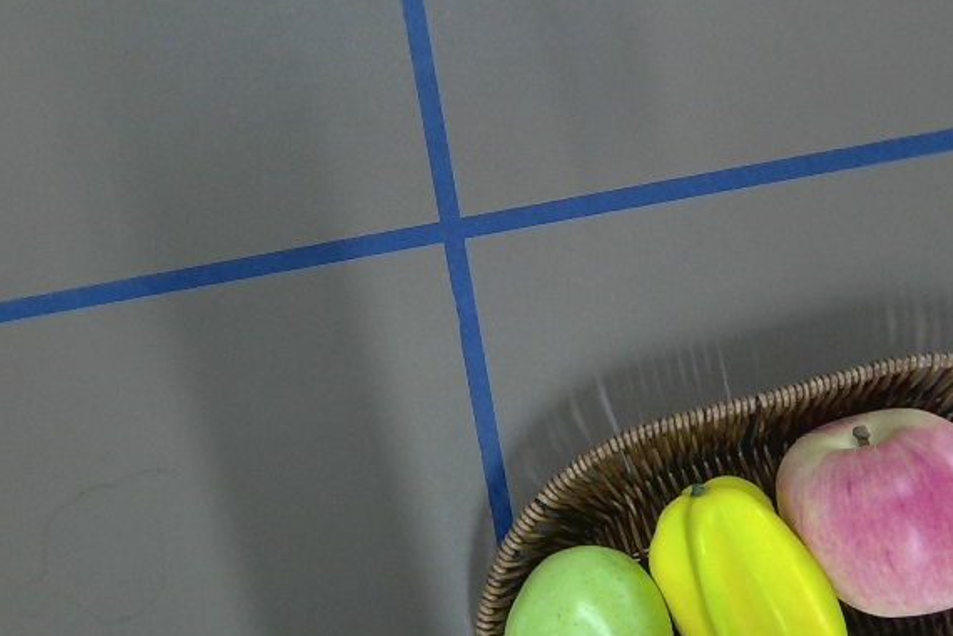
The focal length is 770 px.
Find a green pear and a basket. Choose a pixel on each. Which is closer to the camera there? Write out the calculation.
Green pear: pixel (587, 631), depth ≈ 30.5 cm
Basket: pixel (606, 501), depth ≈ 36.4 cm
Compare the depths: 30.5 < 36.4
Answer: green pear
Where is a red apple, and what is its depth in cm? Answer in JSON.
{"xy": [891, 496], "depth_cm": 29.3}
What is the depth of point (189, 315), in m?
0.38
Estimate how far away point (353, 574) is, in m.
0.38
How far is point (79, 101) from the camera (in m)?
0.37
